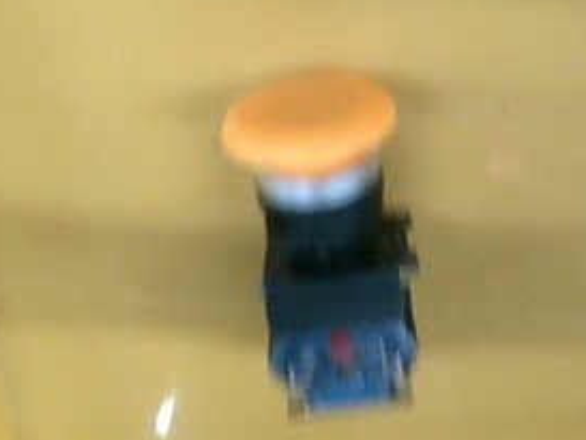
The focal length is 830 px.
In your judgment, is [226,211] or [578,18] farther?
[226,211]

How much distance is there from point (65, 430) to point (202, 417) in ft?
0.14

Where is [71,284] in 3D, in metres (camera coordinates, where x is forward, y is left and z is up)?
(0.235, 0.060, -0.017)

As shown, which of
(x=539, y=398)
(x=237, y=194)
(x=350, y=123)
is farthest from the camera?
(x=539, y=398)

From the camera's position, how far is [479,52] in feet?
0.65

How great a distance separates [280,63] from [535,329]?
106 millimetres

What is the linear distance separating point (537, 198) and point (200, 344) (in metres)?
0.10

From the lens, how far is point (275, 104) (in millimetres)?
192

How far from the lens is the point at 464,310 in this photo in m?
0.23

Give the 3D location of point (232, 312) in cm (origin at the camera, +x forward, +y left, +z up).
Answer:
(23.7, 1.6, -2.6)

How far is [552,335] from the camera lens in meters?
0.24

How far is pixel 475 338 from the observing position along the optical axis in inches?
9.36

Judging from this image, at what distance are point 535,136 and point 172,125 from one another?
0.09 meters

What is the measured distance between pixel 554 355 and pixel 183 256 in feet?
0.36

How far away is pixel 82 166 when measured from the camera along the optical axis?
21.8 centimetres

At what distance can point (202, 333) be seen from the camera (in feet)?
0.79

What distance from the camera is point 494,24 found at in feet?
0.64

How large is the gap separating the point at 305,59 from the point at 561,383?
0.12 metres

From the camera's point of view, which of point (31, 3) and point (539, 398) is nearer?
point (31, 3)

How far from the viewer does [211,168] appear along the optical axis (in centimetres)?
21.6

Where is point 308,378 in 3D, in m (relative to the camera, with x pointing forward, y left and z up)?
(0.207, -0.004, -0.039)

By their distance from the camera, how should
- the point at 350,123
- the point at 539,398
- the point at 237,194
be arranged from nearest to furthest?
the point at 350,123 → the point at 237,194 → the point at 539,398

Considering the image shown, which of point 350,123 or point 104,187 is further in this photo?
point 104,187
